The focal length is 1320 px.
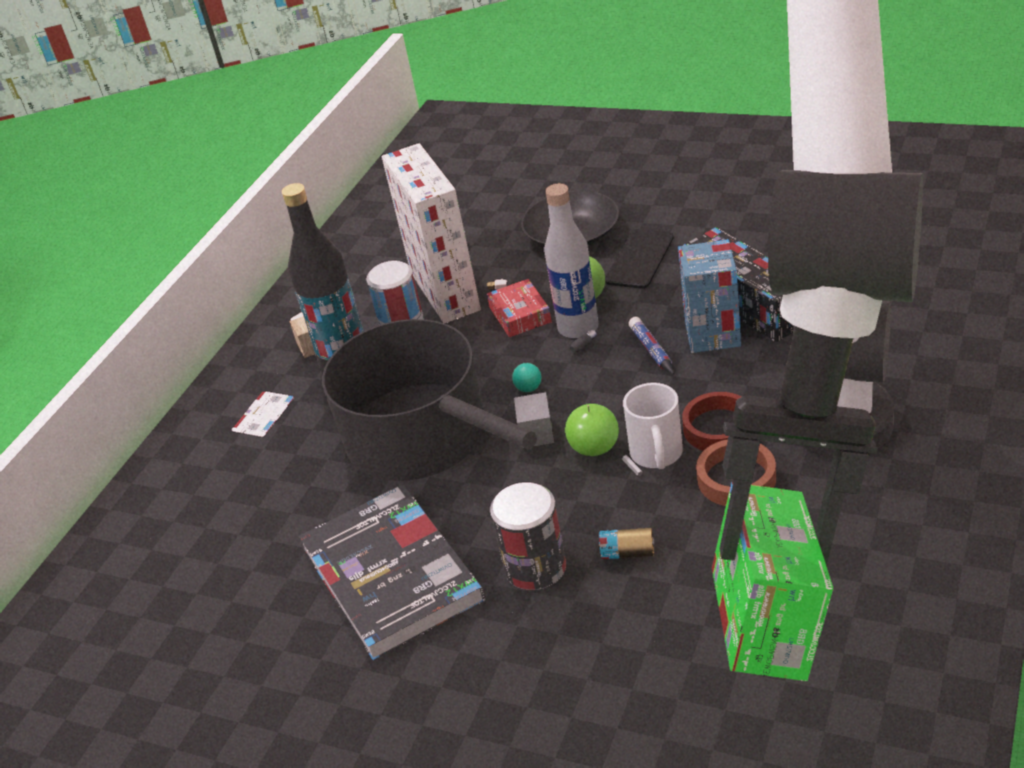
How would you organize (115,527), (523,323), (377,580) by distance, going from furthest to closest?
(523,323)
(115,527)
(377,580)

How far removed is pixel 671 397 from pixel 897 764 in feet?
1.766

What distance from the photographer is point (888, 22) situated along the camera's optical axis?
12.980ft

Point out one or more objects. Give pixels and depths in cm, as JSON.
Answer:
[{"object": "battery", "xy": [626, 543], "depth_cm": 153.7}, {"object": "bottle", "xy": [319, 280], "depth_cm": 179.4}]

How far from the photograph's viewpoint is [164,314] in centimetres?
192.7

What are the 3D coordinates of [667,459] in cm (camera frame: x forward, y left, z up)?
(166.1, -19.6, -9.5)

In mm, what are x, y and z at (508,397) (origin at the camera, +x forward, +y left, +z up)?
(1819, 5, -19)

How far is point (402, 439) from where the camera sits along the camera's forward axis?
167.3cm

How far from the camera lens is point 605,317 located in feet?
6.314

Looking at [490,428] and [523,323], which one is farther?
[523,323]

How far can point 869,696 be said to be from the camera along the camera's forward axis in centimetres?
136.0

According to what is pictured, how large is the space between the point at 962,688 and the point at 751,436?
465 millimetres

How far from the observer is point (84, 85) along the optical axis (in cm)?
439.5

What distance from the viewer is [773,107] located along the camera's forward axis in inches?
144.69

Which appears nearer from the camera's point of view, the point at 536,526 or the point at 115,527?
the point at 536,526

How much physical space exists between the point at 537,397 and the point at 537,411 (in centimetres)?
2.8

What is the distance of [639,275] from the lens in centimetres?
197.7

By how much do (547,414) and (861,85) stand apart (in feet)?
2.505
